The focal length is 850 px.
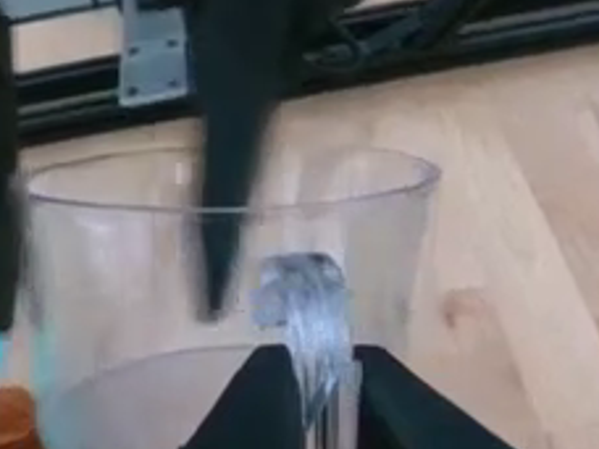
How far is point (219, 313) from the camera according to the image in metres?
0.116

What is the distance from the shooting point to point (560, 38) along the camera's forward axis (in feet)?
2.100

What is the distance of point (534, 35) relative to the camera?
0.638 meters

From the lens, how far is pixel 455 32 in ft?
2.117

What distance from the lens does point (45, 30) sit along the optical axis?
2.421ft

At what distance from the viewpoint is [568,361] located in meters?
0.446

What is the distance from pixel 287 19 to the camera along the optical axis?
0.132 metres

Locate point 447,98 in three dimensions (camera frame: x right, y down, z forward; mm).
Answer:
(104, -90, 617)

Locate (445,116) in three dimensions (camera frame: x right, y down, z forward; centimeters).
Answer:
(10.0, -7.5, 60.3)

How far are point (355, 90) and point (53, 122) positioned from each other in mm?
227

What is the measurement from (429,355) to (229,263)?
1.167 ft

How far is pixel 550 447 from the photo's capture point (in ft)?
1.349

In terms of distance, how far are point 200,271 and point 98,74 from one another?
0.581 m
